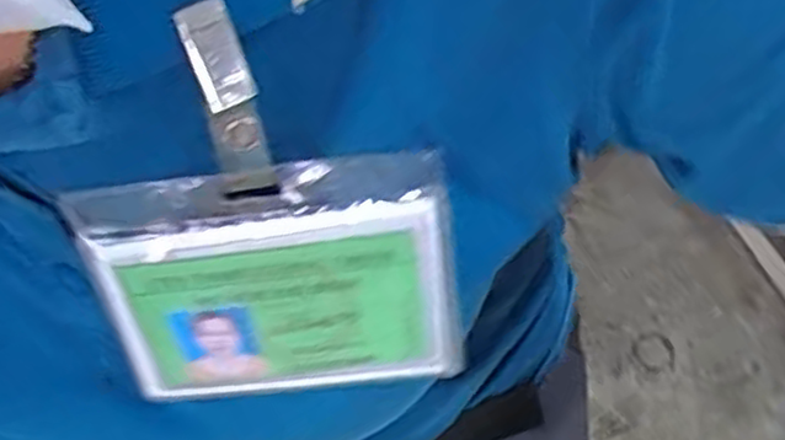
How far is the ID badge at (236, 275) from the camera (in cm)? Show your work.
Edge pixels: (98, 293), (451, 260)
Actual span ≈ 10.0 cm
Span in pixels = sqrt((451 - 98)^2 + (293 - 260)^2) = 355 px
Focal length ≈ 840 px
Distance = focal length * actual span / span in pixels = 840 * 10.0 / 355 = 23.7 cm
